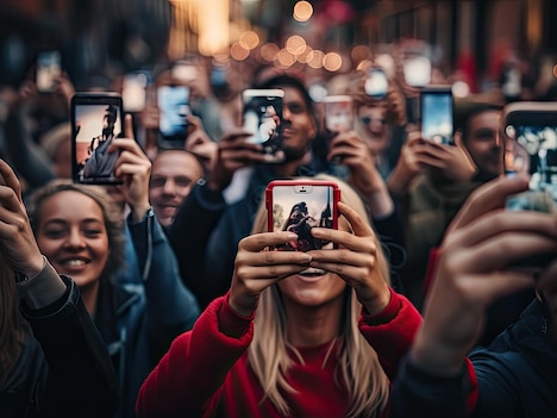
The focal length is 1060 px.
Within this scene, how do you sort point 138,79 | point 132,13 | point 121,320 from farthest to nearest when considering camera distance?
1. point 132,13
2. point 138,79
3. point 121,320

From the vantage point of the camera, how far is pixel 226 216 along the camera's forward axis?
4.35m

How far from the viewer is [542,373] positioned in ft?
8.63

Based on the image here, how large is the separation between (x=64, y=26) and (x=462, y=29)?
470 inches

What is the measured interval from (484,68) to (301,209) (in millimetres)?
26835

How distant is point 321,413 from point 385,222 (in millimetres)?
1358

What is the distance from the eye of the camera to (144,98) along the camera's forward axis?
7548mm

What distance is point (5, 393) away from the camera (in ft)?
9.78

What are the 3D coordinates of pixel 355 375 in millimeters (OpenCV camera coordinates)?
(213, 463, 2957)

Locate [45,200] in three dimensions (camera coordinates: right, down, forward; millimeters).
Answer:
(-834, -30, 3824)

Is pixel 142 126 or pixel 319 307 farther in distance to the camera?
pixel 142 126

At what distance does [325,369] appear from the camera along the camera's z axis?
3.03 meters

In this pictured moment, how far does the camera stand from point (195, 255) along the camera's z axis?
163 inches

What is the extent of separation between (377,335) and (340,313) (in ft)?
2.35

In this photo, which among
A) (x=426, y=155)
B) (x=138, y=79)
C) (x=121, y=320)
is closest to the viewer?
(x=121, y=320)

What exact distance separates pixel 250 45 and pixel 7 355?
71366 millimetres

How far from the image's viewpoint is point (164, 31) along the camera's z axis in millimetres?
59716

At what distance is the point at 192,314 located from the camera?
12.0 feet

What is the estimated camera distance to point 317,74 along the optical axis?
72.2 feet

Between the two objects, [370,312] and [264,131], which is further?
[264,131]

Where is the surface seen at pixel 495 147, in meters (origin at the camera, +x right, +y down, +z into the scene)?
(1.15, -0.33, 5.61)

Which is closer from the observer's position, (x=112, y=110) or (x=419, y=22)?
(x=112, y=110)

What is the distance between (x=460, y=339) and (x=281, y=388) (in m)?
1.14
